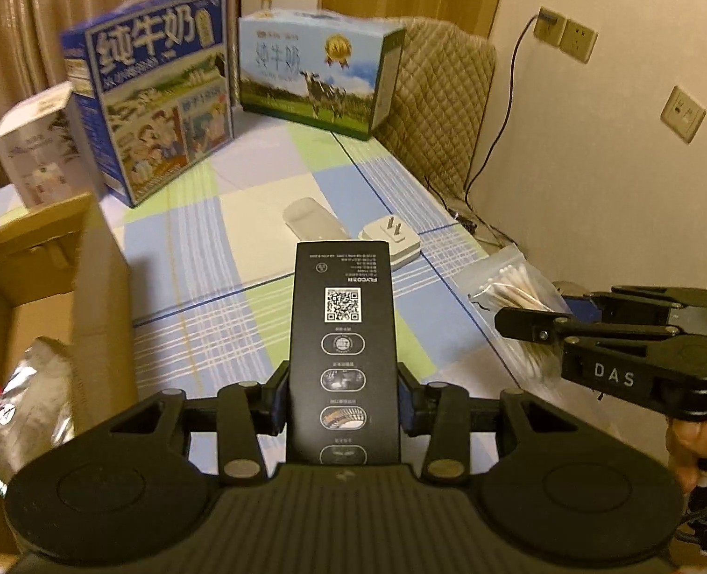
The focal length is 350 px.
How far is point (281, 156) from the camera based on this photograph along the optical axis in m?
0.53

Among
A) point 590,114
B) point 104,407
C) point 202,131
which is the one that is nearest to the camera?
point 104,407

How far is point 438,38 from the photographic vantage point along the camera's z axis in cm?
64.5

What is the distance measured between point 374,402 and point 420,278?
1.007 feet

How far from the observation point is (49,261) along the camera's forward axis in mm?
287

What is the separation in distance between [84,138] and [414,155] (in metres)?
0.77

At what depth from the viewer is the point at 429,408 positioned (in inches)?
4.04

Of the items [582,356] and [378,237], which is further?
[378,237]

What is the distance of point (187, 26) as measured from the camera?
12.86 inches

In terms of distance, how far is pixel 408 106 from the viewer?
0.74 meters

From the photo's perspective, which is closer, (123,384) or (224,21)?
(123,384)

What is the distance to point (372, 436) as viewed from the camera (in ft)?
0.39

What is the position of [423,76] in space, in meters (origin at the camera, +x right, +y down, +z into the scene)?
(0.166, -0.493, 0.700)

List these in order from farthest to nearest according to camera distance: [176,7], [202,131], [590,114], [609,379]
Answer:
[590,114], [202,131], [176,7], [609,379]

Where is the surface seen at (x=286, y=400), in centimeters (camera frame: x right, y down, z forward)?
(-2.5, 4.2, 12.2)

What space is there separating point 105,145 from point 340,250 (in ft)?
1.33

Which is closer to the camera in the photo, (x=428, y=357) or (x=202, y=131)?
(x=428, y=357)

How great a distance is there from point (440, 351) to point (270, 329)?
180 millimetres

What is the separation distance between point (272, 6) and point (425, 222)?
0.81m

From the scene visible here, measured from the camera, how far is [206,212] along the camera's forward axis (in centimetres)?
44.2

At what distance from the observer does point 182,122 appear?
428 millimetres

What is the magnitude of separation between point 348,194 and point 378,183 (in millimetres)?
58

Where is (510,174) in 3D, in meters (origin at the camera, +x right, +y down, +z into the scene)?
(0.452, -0.320, 0.892)
